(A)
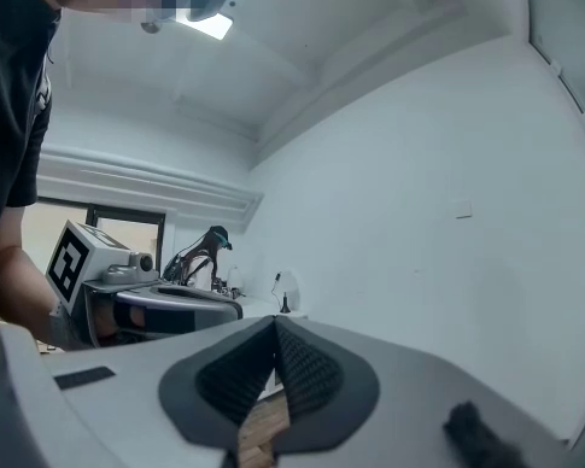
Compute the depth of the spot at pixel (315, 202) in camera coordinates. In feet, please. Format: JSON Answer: {"result_ft": 5.5}
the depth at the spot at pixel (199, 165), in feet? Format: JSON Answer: {"result_ft": 7.1}
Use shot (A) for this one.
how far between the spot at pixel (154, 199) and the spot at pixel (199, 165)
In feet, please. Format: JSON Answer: {"result_ft": 2.4}
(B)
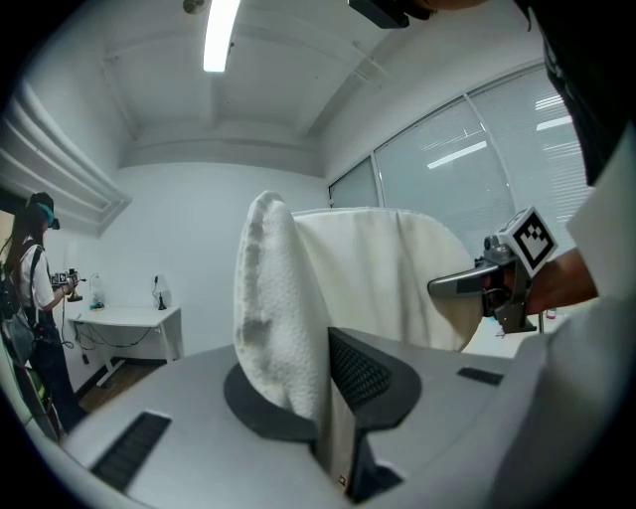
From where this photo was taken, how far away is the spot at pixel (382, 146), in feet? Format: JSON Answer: {"result_ft": 4.8}
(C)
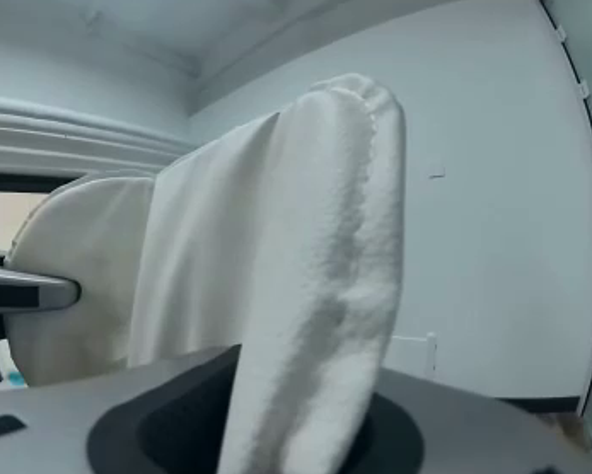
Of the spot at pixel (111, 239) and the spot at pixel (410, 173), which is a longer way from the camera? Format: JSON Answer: {"result": "spot at pixel (410, 173)"}
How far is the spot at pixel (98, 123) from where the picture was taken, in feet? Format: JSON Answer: {"result_ft": 5.0}
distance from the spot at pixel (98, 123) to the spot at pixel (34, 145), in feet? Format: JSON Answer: {"result_ft": 2.1}
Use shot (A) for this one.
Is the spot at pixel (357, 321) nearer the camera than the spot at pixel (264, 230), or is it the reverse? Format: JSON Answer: {"result": "spot at pixel (357, 321)"}
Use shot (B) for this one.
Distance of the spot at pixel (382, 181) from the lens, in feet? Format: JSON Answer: {"result_ft": 5.0}
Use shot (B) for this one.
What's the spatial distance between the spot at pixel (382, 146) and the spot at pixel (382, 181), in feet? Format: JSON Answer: {"result_ft": 1.5}
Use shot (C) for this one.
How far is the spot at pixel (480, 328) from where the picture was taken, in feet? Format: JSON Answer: {"result_ft": 4.4}
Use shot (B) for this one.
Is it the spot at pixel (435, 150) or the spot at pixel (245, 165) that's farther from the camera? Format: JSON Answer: {"result": "spot at pixel (245, 165)"}
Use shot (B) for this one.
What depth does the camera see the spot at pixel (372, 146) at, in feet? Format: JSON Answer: {"result_ft": 5.1}
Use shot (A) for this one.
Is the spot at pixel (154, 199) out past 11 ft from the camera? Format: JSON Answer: {"result": false}
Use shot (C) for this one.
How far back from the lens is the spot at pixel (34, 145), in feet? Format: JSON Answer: {"result_ft": 4.6}
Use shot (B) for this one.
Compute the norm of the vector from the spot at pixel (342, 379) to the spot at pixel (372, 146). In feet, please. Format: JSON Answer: {"result_ft": 7.0}
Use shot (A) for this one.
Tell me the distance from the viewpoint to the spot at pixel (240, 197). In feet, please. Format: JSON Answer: {"result_ft": 7.6}
